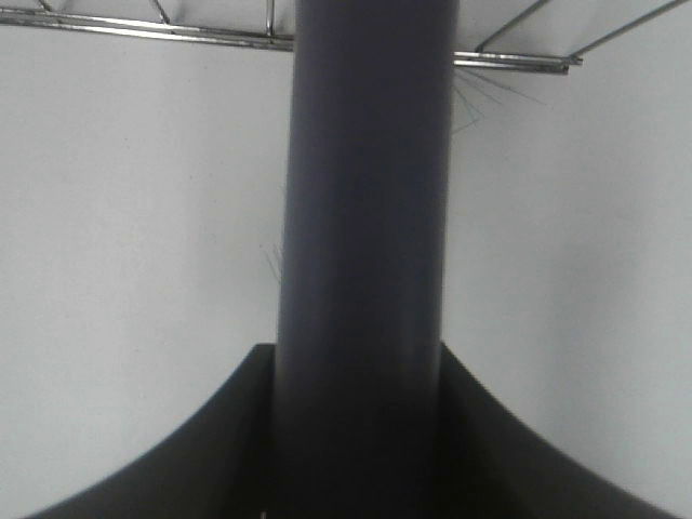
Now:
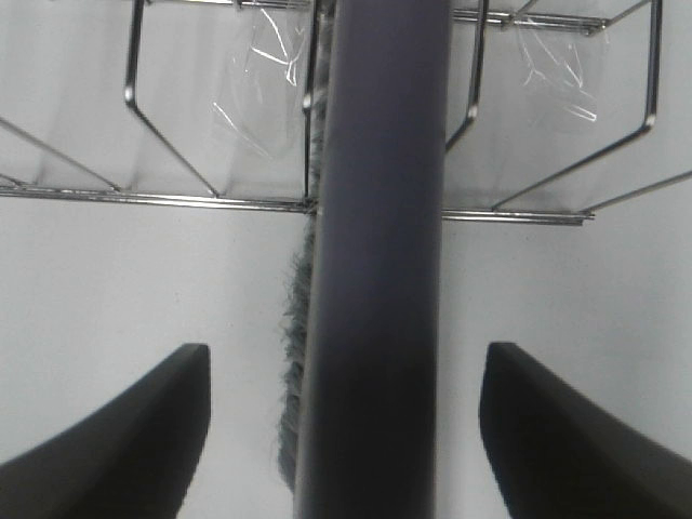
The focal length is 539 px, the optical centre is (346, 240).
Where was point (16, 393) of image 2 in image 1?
out of view
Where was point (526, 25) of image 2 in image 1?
out of view
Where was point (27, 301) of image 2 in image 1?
out of view
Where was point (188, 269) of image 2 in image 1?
[138, 110]
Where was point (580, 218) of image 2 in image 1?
[566, 64]
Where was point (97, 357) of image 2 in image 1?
[42, 207]
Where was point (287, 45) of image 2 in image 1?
out of view
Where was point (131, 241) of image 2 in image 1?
[69, 76]
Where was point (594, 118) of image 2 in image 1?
out of view
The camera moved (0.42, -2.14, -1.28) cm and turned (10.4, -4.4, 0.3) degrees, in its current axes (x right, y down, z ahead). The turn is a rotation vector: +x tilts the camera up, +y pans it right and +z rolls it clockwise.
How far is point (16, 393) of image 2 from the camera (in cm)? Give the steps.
Same point in image 1: out of view, so can't triangulate
Depth by eye: about 21.3 cm
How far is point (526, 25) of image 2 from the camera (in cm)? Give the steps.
Same point in image 1: out of view, so can't triangulate
Depth by eye: about 22.4 cm
